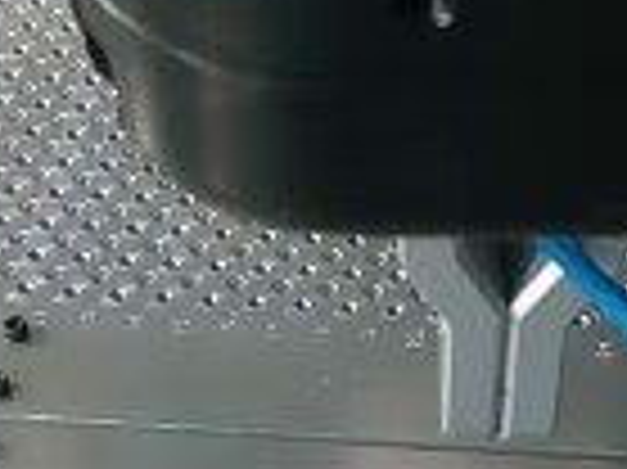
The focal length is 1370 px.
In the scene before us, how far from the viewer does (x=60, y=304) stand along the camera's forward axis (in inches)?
23.35

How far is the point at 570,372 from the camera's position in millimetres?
559

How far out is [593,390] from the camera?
55.2 centimetres

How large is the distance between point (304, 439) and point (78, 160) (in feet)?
0.644

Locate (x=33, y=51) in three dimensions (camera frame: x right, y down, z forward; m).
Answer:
(-0.141, -0.092, 0.714)

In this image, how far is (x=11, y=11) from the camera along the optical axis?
738 millimetres

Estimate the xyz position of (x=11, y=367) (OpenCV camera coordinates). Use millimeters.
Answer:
(-124, 55, 568)

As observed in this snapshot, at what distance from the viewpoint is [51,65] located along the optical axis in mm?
707

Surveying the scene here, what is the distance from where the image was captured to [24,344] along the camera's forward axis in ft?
1.894

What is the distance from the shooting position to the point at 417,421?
543 millimetres

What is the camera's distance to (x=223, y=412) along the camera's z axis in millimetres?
549

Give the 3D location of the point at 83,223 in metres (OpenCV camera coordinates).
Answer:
(-0.103, -0.005, 0.627)

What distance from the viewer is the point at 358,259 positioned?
608 mm
